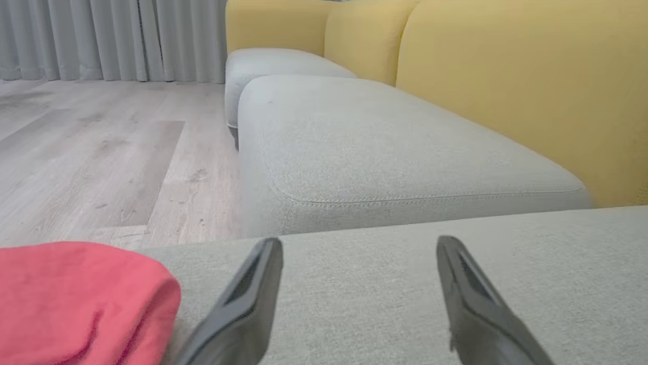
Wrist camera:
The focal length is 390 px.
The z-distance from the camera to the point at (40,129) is 1874 millimeters.
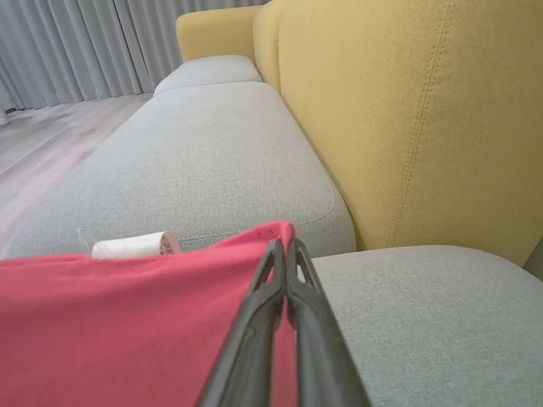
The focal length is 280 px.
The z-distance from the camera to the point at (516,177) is 338 millimeters.
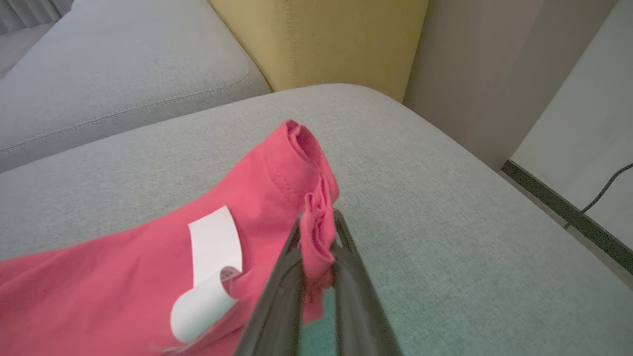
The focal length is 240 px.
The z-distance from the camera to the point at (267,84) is 500 millimeters.
